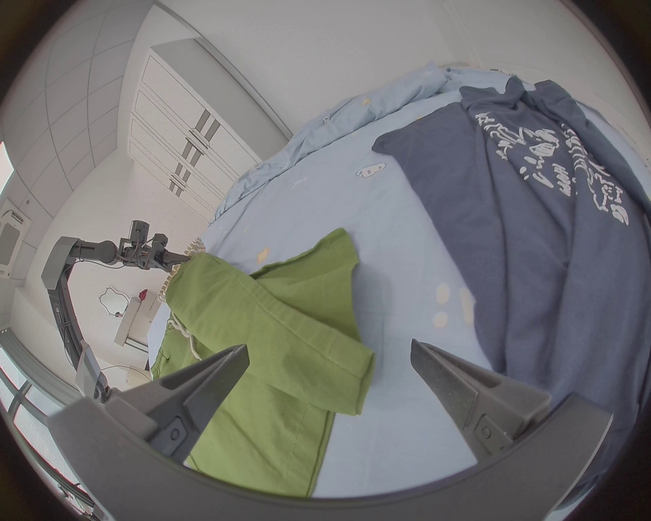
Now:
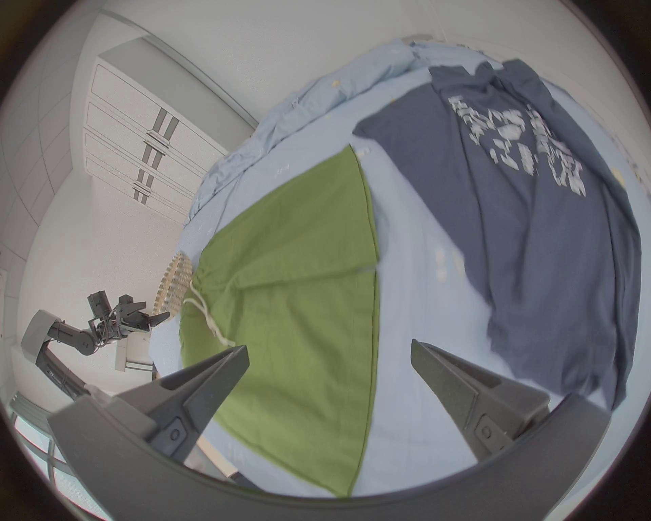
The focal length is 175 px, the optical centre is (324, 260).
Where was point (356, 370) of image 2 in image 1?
[306, 415]
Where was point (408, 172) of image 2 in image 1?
[420, 189]
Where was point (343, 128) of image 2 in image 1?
[365, 144]
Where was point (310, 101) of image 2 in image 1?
[339, 118]
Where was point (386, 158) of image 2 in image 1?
[400, 174]
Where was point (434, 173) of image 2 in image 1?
[450, 190]
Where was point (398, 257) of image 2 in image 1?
[389, 288]
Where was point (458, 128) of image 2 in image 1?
[484, 144]
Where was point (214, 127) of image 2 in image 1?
[252, 135]
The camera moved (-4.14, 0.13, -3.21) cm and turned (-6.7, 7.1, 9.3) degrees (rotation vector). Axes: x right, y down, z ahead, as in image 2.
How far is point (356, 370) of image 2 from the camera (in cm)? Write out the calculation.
Same point in image 1: (306, 415)
Lens distortion: too large to triangulate
Estimated depth ~ 15.3 cm
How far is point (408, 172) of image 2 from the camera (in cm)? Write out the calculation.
Same point in image 1: (420, 189)
Lens distortion: too large to triangulate
Estimated depth ~ 20.7 cm
